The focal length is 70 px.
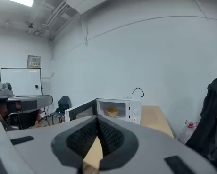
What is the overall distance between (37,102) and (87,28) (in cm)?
182.2

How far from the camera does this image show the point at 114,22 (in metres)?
1.024

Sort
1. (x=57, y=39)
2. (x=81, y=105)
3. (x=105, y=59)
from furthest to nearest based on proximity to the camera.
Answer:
(x=57, y=39)
(x=105, y=59)
(x=81, y=105)

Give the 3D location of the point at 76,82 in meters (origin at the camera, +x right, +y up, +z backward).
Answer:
(-0.725, 0.103, -1.495)

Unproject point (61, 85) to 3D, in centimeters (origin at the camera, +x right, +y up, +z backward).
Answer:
(-130.4, 2.2, -173.6)

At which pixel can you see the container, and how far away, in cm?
(112,111), 79.4 cm

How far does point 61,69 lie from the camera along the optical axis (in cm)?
169.8

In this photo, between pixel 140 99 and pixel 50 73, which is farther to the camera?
pixel 50 73

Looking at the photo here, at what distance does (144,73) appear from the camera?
981 millimetres

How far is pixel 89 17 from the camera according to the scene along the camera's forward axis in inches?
47.80

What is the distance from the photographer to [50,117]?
5.591ft

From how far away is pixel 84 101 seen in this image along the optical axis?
1454 mm

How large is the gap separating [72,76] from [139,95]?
1.431 meters

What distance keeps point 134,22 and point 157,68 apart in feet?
2.814

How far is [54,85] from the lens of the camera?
6.294ft

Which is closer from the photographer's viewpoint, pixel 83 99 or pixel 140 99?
pixel 140 99

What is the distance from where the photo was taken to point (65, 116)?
40.1 cm

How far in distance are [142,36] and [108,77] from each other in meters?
0.857
